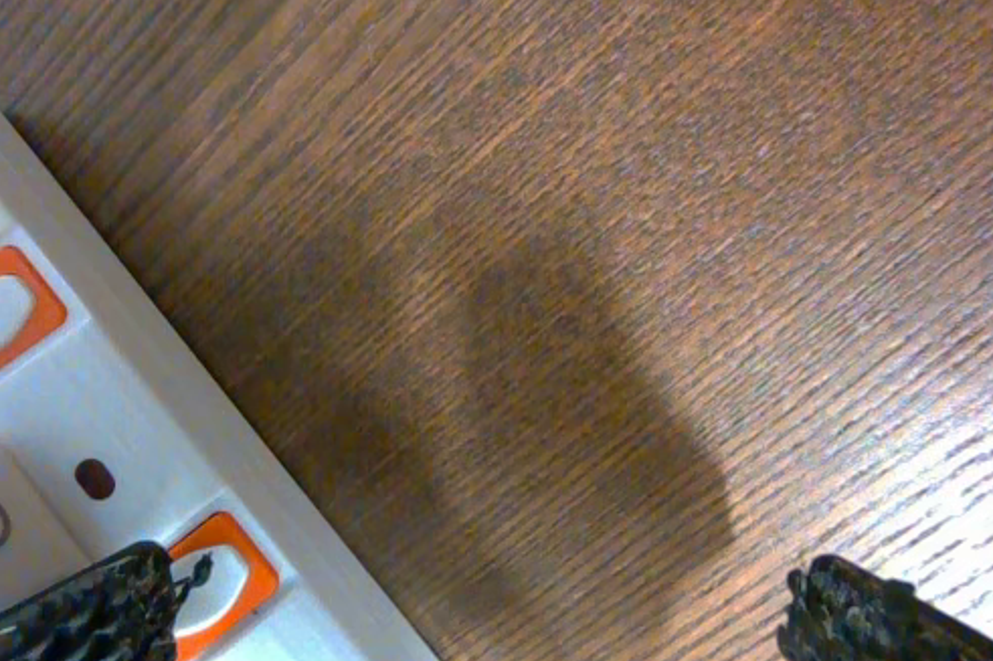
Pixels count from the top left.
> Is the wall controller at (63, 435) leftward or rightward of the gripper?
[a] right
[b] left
b
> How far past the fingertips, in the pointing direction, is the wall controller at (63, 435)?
1.4 cm
